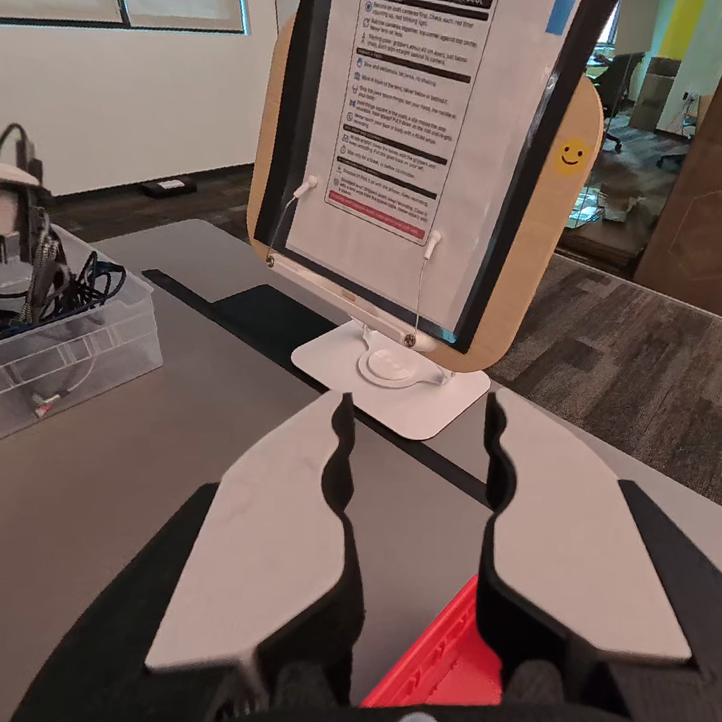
> How far apart are the table at (24, 496) and the stand at (411, 110) in real space, point to point, in inches? Roughly is fine.
about 19 inches
> How distant is the spot at (617, 105) from the spot at (59, 671), in inches? Roughly is fine.
about 251 inches
> Compare the depth of the table at (24, 496) and the spot at (617, 105). Which is farther?
the spot at (617, 105)
> For the spot at (283, 251) and the stand at (411, 110), how much farther from the camera is the first, in inches? Roughly is fine.
about 4 inches
